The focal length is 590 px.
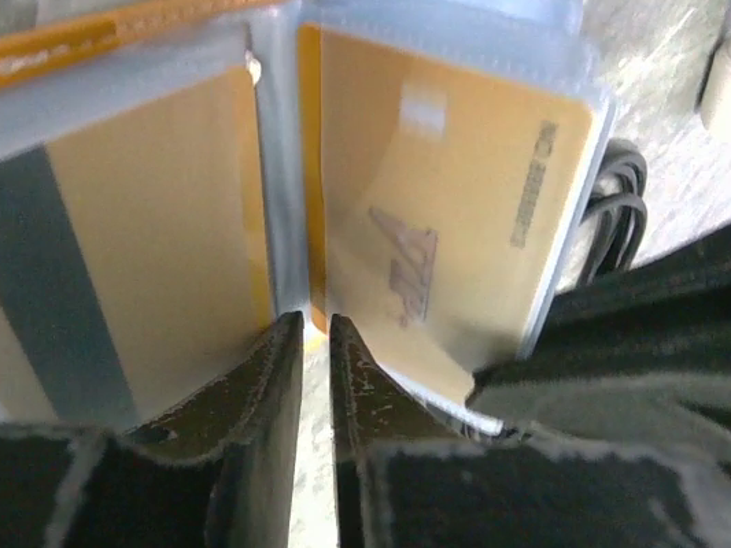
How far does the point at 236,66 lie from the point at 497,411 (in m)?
0.091

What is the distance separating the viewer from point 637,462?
34mm

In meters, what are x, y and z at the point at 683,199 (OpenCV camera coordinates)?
(0.201, -0.047, 0.380)

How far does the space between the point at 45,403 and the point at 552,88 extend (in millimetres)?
93

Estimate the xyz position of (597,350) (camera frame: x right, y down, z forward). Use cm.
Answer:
(4.6, 1.5, 12.1)

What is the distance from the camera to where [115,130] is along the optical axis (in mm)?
80

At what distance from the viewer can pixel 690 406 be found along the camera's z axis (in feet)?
0.383

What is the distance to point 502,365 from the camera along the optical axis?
0.427ft

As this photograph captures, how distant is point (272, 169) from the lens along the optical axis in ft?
0.382

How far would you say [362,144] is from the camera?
0.114m

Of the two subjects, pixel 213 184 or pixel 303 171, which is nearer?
pixel 213 184

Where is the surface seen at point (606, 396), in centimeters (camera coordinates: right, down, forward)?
(4.7, 2.4, 11.8)

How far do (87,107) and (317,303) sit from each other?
0.089 m

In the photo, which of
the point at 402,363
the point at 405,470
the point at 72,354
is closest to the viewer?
the point at 405,470

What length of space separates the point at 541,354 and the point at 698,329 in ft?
0.099

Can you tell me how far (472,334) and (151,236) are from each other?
7.1 cm

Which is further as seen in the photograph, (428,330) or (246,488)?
(428,330)

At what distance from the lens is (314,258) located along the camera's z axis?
14.5 cm

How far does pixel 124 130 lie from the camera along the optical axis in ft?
0.264

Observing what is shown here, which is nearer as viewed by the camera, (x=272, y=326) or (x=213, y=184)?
(x=213, y=184)

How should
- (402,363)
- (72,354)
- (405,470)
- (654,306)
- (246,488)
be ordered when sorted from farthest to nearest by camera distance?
(402,363)
(654,306)
(72,354)
(246,488)
(405,470)

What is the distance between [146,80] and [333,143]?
1.73 inches

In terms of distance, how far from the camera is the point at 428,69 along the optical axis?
0.097 meters
